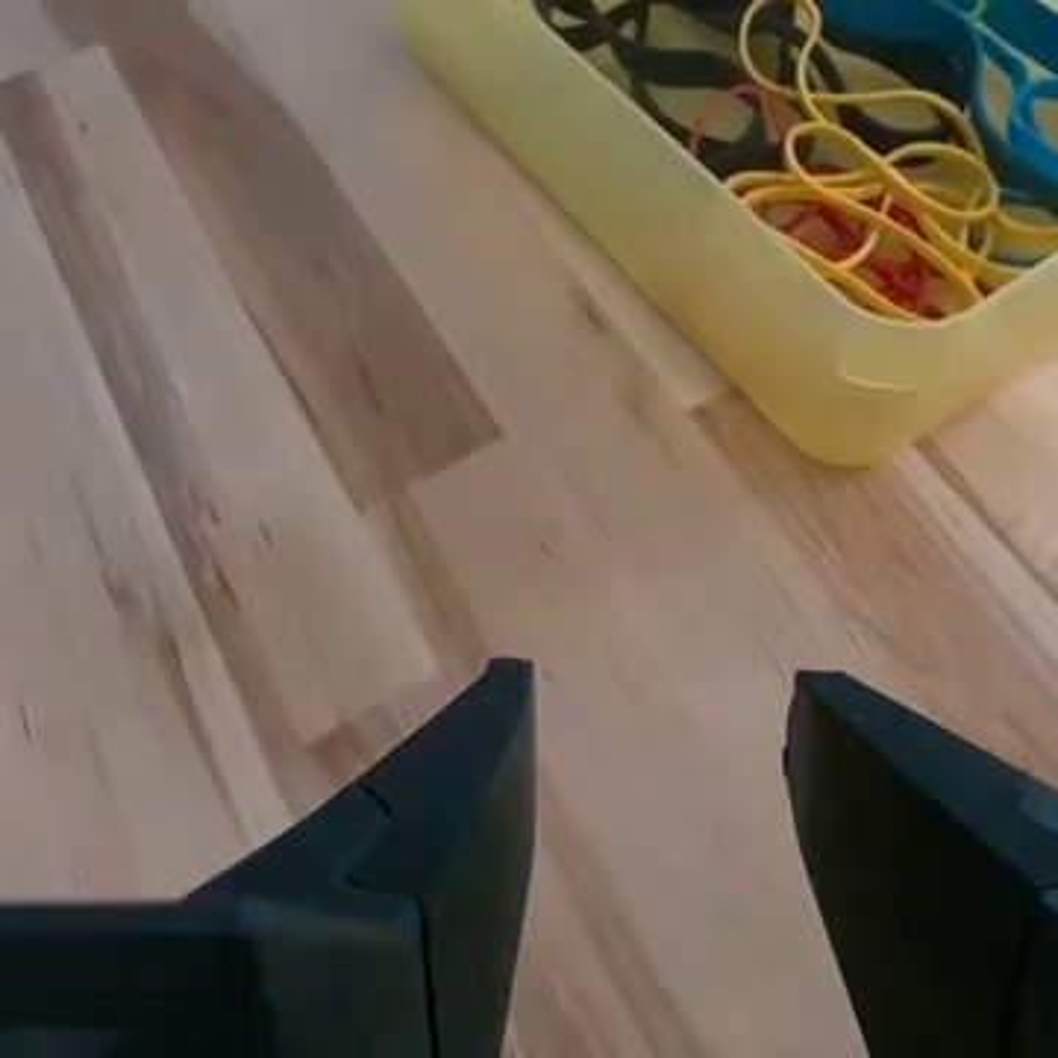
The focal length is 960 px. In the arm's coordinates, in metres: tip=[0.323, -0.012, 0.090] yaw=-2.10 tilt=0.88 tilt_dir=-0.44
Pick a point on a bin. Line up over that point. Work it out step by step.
Bin: pixel (915, 177)
Spot straight below the gripper: (684, 871)
Gap right in the picture: about 0.077 m
Gap up in the picture: about 0.192 m
Picture right, in the arm's axes = (cos(yaw), sin(yaw)) = (cos(-2.10), sin(-2.10)) = (-0.505, -0.863)
Picture up, in the arm's axes = (-sin(yaw), cos(yaw)) = (0.863, -0.505)
Move = gap right * picture right + gap up * picture up = 0.077 * (-0.505, -0.863) + 0.192 * (0.863, -0.505) = (0.127, -0.163) m
New position = tip + move = (0.323, -0.012) + (0.127, -0.163) = (0.450, -0.175) m
Length of the move = sqrt(0.127^2 + (-0.163)^2) = 0.207 m
Lined up already (within 0.02 m)? 0.207 >= 0.02, so no
